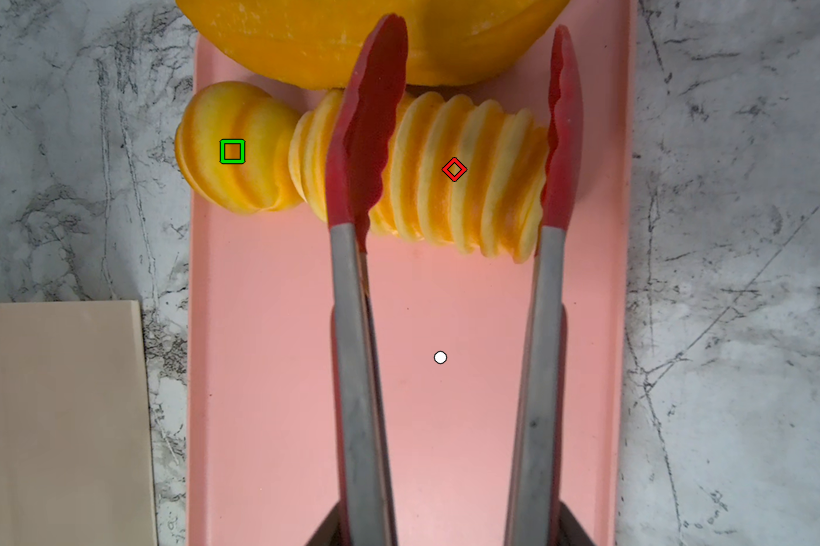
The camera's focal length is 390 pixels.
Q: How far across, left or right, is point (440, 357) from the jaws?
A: left: 0.4 cm
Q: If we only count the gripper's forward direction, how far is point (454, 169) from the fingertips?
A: around 10.7 cm
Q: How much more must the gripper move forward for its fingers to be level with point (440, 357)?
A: around 11.4 cm
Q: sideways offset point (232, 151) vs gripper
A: left: 11.4 cm
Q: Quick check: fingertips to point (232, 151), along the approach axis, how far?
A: around 16.1 cm
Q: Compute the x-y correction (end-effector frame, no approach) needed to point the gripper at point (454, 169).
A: right: 0.3 cm, up: 6.0 cm
